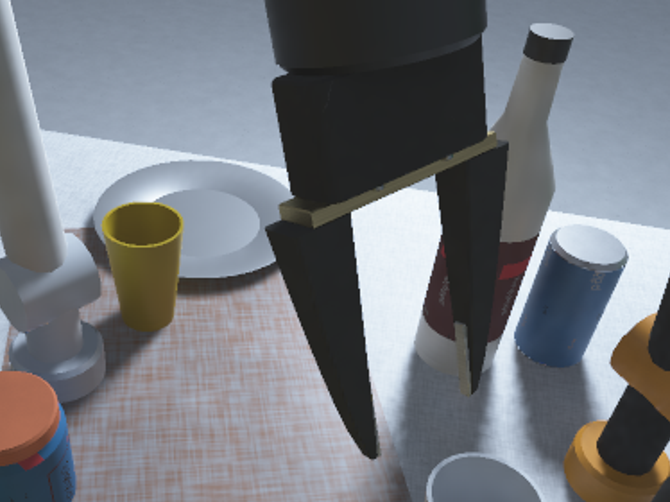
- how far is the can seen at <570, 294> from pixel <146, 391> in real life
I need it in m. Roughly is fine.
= 0.37
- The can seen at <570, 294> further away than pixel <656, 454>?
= Yes
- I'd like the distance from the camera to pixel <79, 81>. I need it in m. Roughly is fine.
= 2.76
